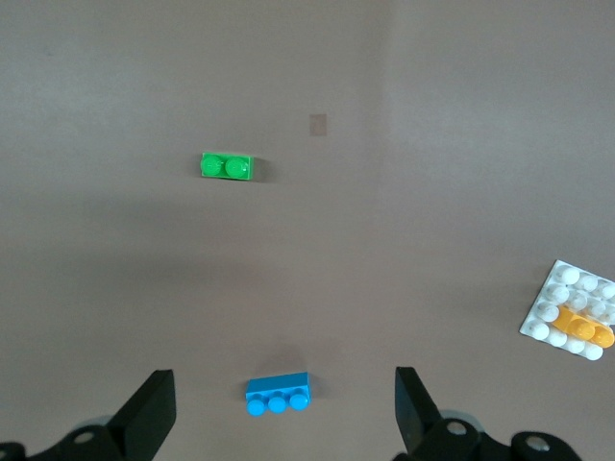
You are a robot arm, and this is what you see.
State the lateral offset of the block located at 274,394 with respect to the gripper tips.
4.4 centimetres left

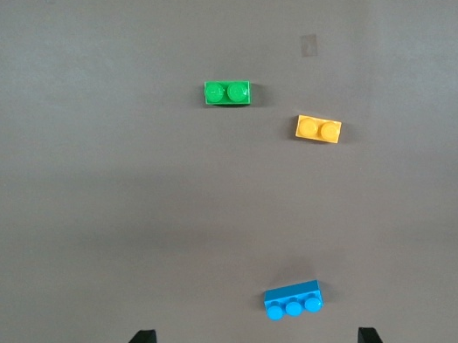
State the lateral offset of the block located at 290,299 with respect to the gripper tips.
2.6 centimetres right

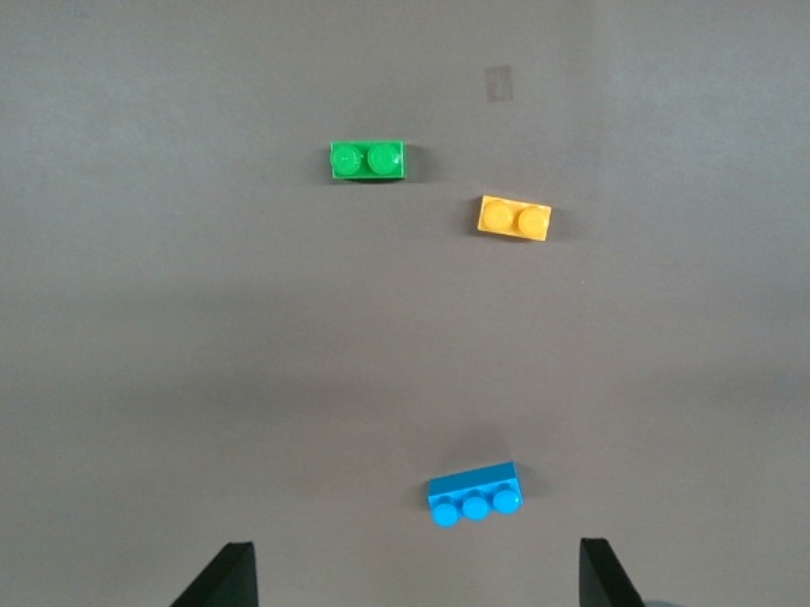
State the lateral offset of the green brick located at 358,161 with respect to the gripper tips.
7.2 centimetres left

